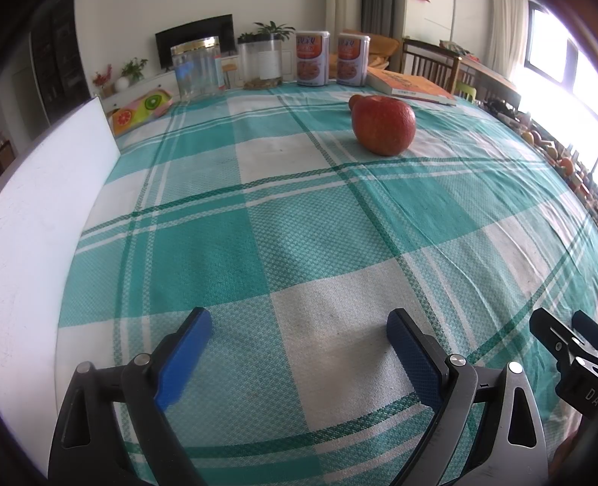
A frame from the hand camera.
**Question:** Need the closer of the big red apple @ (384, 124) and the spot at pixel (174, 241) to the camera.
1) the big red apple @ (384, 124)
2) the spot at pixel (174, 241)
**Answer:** 2) the spot at pixel (174, 241)

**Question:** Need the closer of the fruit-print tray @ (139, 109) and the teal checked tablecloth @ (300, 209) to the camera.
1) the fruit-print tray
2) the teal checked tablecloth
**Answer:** 2) the teal checked tablecloth

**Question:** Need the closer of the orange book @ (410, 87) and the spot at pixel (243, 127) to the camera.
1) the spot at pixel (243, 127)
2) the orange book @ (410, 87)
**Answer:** 1) the spot at pixel (243, 127)

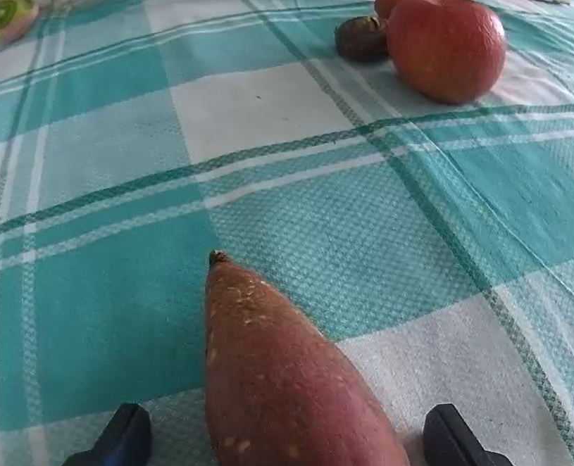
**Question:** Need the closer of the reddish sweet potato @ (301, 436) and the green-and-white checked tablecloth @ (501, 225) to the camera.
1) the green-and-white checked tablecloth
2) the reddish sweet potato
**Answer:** 2) the reddish sweet potato

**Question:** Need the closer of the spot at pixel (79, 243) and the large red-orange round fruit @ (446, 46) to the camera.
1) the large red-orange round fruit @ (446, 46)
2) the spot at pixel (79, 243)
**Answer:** 2) the spot at pixel (79, 243)

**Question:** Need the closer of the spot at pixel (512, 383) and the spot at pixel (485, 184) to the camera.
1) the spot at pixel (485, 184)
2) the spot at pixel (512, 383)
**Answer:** 2) the spot at pixel (512, 383)

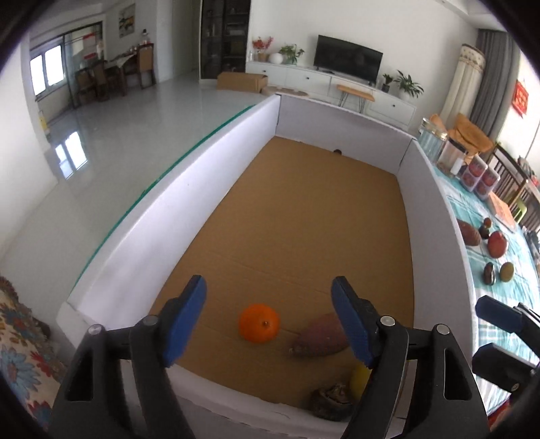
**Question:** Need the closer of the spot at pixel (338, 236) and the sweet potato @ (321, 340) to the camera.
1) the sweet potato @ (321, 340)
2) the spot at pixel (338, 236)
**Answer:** 1) the sweet potato @ (321, 340)

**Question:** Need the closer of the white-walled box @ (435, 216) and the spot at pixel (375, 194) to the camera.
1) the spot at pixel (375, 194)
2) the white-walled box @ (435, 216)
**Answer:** 2) the white-walled box @ (435, 216)

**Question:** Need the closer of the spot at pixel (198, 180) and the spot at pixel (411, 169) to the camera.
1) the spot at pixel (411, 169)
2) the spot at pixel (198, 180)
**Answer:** 2) the spot at pixel (198, 180)

